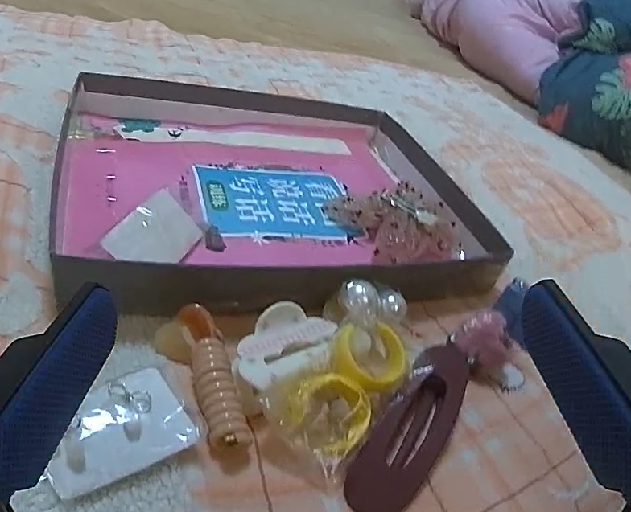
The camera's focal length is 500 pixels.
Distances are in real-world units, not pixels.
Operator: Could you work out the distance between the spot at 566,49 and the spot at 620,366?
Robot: 98.9 cm
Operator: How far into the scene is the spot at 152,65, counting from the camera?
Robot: 49.5 cm
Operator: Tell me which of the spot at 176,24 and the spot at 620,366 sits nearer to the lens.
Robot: The spot at 620,366
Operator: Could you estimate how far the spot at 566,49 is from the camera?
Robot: 84.9 cm
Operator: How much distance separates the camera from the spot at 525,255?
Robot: 41.2 cm
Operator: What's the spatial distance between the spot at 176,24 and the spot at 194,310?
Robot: 55.8 cm
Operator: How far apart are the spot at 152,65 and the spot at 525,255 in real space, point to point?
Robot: 43.0 cm
